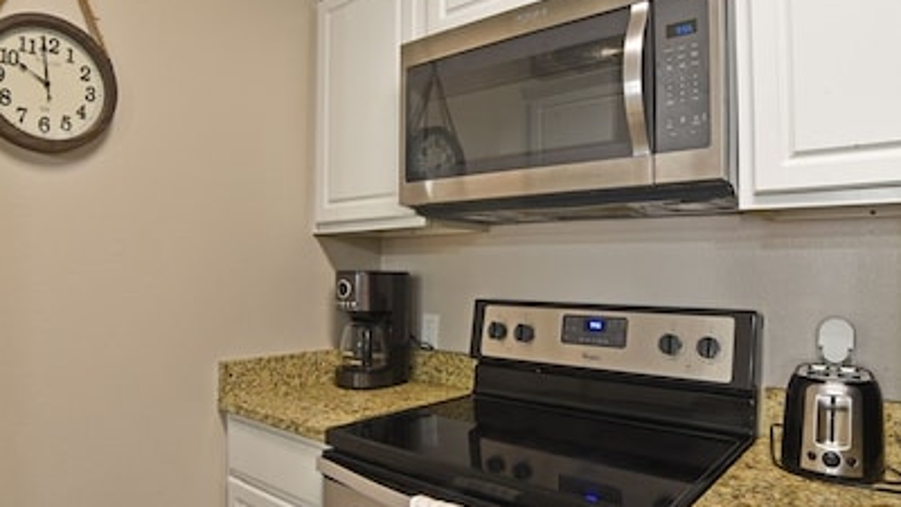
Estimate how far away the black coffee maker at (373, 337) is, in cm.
189.4
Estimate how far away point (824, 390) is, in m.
1.088
